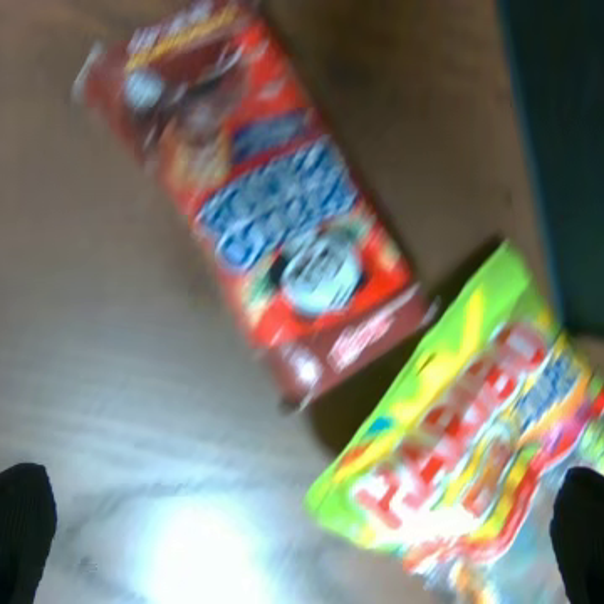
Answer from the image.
The red snack packet at pixel (260, 185) on the left side of the tool? True or false?
Answer:
true
Is the green Haribo bag at pixel (495, 438) inside 30 cm of the manipulator's finger tips? True or false?
Answer:
true
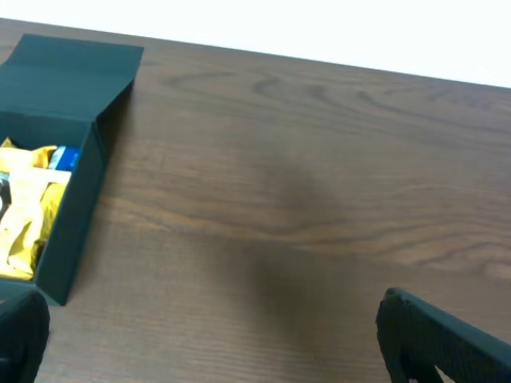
The container at pixel (78, 239) on the left side of the tool? True or false?
Answer:
true
